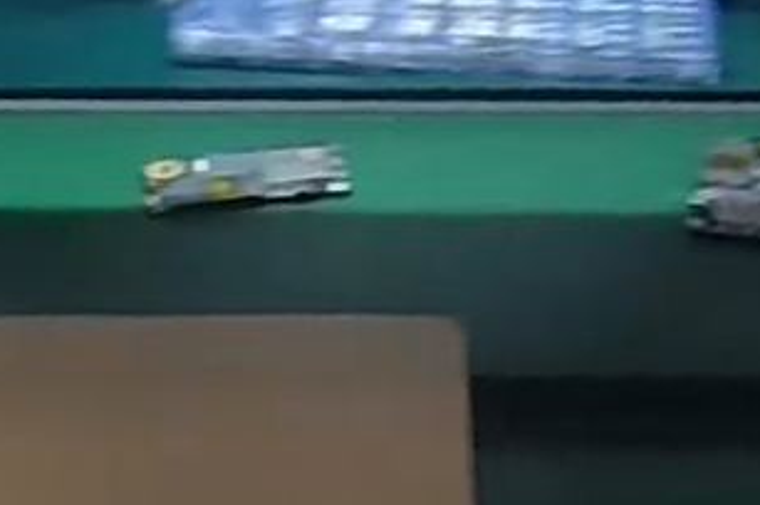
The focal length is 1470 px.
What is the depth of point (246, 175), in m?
0.937
